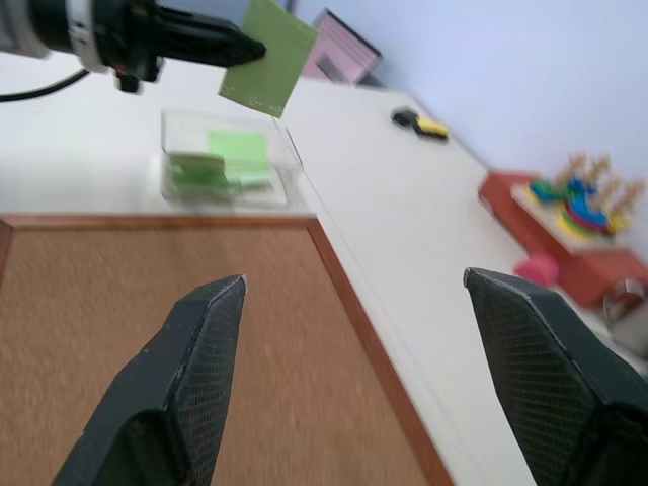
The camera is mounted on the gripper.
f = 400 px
- camera-nearest of the surface at <632, 286> and the green note at <269, 57>: the green note at <269, 57>
- estimated depth of the surface at <190, 369>: 6 centimetres
- the surface at <348, 224> depth from viewpoint: 47 centimetres
- nearer the camera, the surface at <408, 450> or the surface at <296, 252>: the surface at <408, 450>
- lens-to-surface at <422, 215> distance: 54 centimetres
- depth reading for the surface at <333, 354>: 32 centimetres
